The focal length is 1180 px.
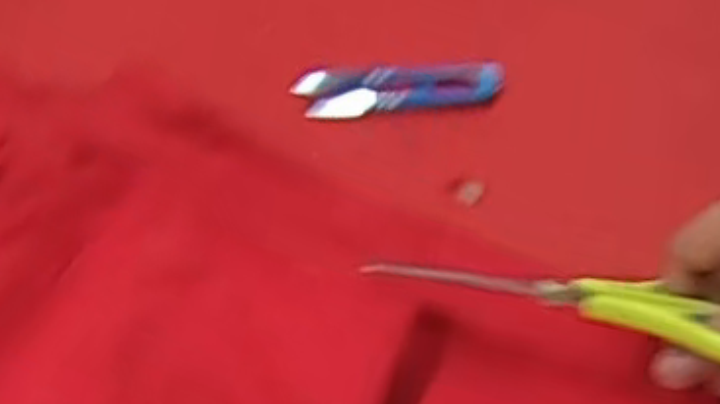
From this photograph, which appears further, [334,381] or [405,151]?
[405,151]

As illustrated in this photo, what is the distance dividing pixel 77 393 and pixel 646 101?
0.408 m

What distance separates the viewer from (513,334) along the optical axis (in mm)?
531

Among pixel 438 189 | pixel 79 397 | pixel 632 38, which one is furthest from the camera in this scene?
pixel 632 38

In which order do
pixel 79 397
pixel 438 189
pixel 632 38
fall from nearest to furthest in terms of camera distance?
pixel 79 397 → pixel 438 189 → pixel 632 38

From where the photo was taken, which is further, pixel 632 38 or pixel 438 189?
pixel 632 38

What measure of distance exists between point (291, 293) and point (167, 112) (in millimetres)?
123

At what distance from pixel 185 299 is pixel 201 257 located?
0.020m

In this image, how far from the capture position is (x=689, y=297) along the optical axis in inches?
20.06

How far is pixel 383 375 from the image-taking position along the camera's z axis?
49.0 centimetres

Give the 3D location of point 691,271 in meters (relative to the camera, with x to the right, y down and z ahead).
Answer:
(0.146, 0.031, 0.509)

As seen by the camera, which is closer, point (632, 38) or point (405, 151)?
point (405, 151)

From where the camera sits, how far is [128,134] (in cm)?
55.1

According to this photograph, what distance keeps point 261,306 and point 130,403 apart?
6.6 centimetres

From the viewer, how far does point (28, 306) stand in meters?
0.493

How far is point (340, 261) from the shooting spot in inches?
20.35

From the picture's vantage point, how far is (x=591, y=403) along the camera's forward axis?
0.519m

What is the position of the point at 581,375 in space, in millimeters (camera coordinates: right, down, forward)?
(100, 78, 525)

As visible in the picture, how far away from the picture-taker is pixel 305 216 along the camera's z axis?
54.2cm

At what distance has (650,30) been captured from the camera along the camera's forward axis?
715mm

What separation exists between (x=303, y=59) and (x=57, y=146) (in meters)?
0.192

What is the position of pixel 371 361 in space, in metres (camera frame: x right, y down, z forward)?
(0.005, 0.067, 0.492)

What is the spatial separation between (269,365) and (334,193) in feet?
0.371
